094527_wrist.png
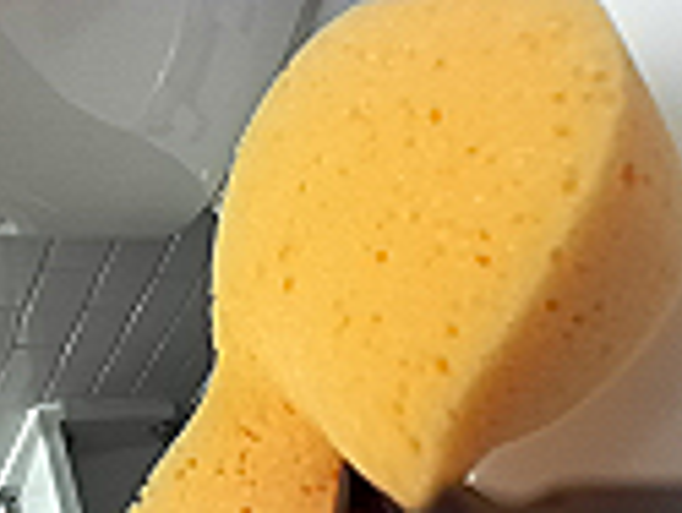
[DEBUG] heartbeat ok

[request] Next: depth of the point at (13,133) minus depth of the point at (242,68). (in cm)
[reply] Approx. -6.4 centimetres
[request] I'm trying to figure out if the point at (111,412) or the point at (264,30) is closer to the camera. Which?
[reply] The point at (264,30)
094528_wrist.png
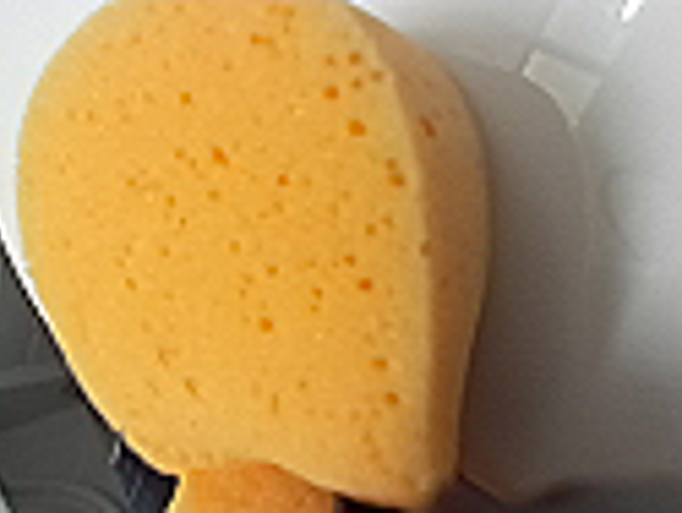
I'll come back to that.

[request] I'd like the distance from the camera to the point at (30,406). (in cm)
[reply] Approx. 89.8 centimetres
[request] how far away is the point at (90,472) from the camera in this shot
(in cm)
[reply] Approx. 90.9 centimetres
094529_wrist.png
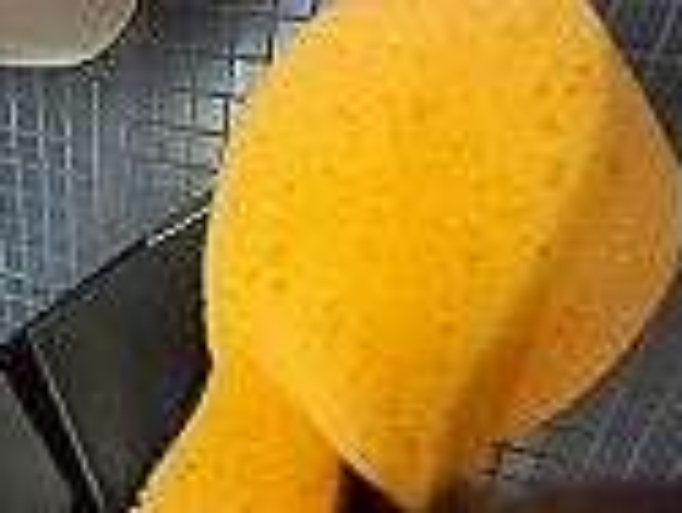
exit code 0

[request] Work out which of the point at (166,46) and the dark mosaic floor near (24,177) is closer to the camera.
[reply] The point at (166,46)
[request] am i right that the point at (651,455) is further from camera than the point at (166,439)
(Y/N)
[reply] Y
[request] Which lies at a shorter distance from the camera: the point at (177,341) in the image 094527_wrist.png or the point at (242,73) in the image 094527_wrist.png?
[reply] The point at (242,73) in the image 094527_wrist.png
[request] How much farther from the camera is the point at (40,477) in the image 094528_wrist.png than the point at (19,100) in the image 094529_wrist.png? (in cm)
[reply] 16.4 centimetres
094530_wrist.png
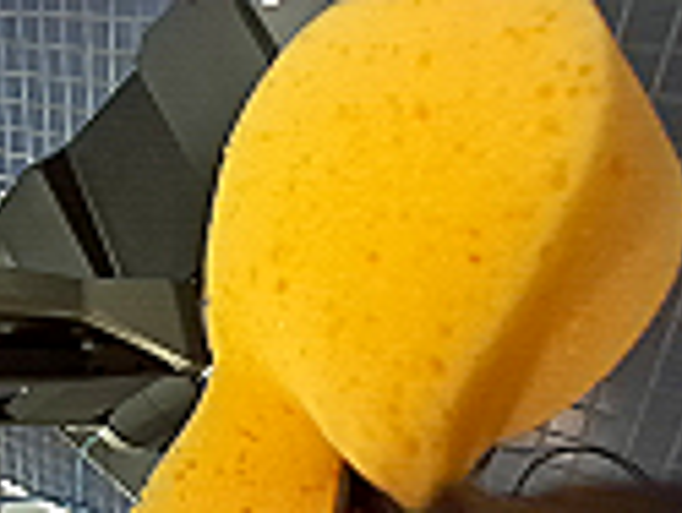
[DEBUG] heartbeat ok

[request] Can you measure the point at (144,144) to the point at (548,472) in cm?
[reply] Approx. 72.3 centimetres
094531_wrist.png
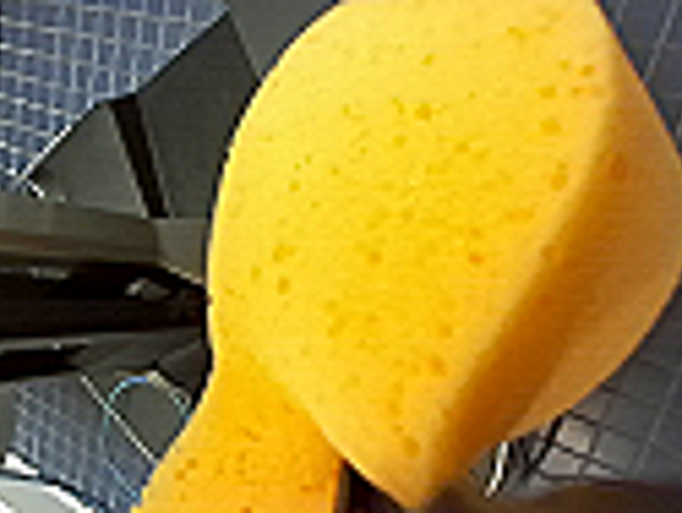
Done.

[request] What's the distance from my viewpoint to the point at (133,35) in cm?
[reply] Approx. 83.8 centimetres
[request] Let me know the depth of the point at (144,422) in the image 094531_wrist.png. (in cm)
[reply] Approx. 53.4 centimetres
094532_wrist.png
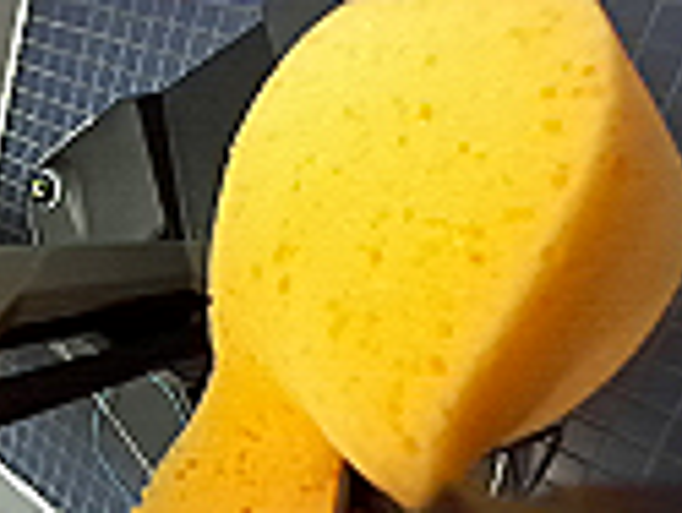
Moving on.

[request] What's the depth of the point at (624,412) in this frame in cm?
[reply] Approx. 64.5 centimetres
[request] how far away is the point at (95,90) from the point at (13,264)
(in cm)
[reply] Approx. 89.4 centimetres
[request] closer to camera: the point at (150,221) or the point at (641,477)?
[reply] The point at (150,221)
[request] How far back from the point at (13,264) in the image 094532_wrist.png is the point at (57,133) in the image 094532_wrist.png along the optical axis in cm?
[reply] Approx. 78.8 centimetres
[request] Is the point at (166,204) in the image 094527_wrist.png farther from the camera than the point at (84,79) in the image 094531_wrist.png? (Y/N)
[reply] N
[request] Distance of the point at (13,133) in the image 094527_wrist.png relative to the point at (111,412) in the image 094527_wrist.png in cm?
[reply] Approx. 72.9 centimetres
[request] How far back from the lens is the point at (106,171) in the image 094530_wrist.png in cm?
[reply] Approx. 55.4 centimetres
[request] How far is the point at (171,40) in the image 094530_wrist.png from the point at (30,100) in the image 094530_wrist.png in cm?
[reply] Approx. 58.7 centimetres
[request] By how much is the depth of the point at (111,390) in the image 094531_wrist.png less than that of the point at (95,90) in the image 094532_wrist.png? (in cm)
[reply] 37.8 centimetres
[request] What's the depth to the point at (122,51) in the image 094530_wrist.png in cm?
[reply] Approx. 76.3 centimetres
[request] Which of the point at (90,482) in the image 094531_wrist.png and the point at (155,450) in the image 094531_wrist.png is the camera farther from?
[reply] The point at (90,482) in the image 094531_wrist.png
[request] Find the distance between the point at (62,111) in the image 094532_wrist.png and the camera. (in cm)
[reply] Approx. 96.9 centimetres
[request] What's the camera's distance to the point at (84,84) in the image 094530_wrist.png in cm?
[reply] Approx. 80.4 centimetres
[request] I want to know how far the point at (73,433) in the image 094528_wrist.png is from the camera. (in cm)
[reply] Approx. 94.6 centimetres
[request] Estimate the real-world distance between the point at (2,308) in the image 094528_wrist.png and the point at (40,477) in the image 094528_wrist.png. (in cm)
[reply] Approx. 34.1 centimetres
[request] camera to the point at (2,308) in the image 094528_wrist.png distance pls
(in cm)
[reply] Approx. 78.8 centimetres
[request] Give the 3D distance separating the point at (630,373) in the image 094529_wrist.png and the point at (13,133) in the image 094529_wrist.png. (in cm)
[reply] Approx. 95.6 centimetres
